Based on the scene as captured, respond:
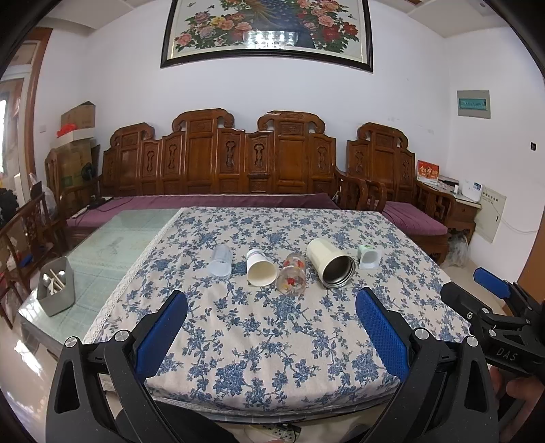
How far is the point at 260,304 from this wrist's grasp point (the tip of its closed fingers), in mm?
322

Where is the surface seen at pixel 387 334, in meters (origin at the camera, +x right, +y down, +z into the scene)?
(0.051, 0.046, 0.075)

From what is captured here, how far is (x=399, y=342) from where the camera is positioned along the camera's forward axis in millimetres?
65

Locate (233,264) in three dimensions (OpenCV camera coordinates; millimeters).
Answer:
(-103, 90, 553)

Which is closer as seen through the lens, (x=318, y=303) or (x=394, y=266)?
(x=318, y=303)

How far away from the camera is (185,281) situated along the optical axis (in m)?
0.471

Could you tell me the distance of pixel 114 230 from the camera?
706mm

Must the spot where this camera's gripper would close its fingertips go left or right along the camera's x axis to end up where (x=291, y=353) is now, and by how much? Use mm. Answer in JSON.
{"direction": "right", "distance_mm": 34}

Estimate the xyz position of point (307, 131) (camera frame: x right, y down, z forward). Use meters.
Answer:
(0.268, -0.768, 1.462)

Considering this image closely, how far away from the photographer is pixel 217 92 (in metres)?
1.353

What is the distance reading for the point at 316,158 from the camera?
4.963 feet

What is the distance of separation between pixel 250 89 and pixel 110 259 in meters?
1.498

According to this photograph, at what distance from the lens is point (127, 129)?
4.502 ft

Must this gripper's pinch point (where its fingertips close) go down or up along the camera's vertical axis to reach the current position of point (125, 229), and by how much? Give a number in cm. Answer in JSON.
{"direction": "up", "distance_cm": 4.5}

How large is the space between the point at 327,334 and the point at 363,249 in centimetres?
27.8

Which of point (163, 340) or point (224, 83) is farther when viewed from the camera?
point (224, 83)

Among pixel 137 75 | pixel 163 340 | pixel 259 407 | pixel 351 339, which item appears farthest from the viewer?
pixel 137 75

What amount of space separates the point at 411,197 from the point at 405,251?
1237 mm

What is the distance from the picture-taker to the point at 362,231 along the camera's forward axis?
773 mm

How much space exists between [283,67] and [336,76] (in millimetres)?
428

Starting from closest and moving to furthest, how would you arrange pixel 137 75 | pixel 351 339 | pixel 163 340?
1. pixel 163 340
2. pixel 351 339
3. pixel 137 75

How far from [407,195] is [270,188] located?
1196mm

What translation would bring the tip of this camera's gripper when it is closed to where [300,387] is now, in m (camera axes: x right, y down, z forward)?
(0.044, 0.208, 0.129)

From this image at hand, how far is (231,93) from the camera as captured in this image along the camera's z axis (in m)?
1.361

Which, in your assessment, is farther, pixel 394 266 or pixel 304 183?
pixel 304 183

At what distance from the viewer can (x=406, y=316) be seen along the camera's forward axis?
379 mm

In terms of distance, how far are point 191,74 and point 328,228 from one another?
1617mm
